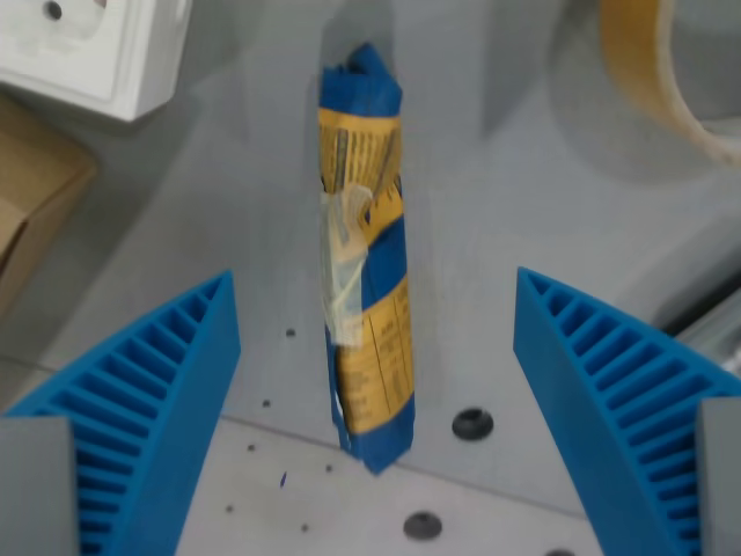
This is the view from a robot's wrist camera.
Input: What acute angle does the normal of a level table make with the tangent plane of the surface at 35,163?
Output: ~1 degree.
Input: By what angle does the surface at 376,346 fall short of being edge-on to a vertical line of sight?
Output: ~51 degrees.
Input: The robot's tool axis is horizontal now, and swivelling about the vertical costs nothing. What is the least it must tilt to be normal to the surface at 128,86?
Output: ~59 degrees.
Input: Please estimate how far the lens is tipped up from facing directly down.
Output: ~24 degrees.
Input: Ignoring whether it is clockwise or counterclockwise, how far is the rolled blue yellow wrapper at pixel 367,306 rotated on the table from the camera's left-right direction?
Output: ~87 degrees.
